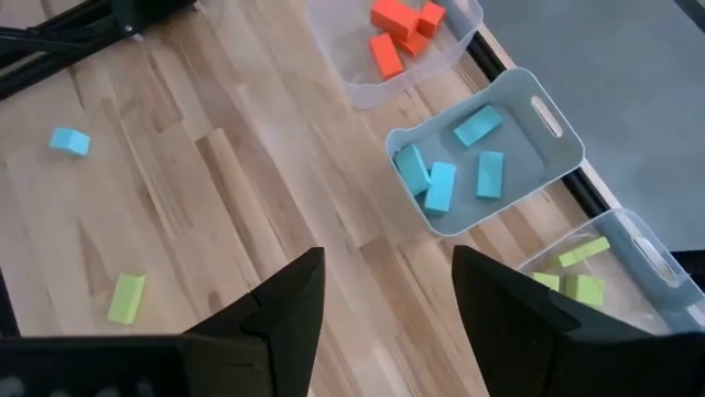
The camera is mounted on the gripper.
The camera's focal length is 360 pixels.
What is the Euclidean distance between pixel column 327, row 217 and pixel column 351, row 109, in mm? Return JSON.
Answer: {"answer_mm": 159}
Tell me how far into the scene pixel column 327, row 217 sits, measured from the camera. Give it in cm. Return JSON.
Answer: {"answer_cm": 47.7}
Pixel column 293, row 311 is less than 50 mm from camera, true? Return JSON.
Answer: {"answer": false}
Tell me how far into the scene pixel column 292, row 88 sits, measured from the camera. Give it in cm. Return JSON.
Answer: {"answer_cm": 52.2}
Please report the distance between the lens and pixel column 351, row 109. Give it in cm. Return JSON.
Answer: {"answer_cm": 50.9}
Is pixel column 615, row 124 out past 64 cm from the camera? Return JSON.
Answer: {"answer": true}
